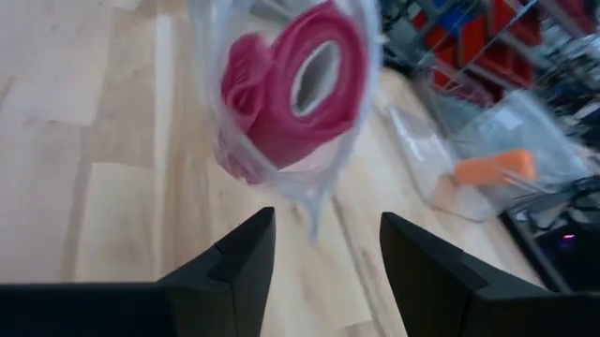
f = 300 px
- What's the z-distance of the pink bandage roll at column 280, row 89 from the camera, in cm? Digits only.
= 9.1
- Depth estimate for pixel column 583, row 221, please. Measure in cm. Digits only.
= 227.1
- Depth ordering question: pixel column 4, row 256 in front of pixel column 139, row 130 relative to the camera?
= yes
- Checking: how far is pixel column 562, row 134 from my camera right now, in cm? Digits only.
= 41.7
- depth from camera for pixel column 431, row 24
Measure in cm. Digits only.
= 295.4
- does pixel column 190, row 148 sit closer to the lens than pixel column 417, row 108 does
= yes
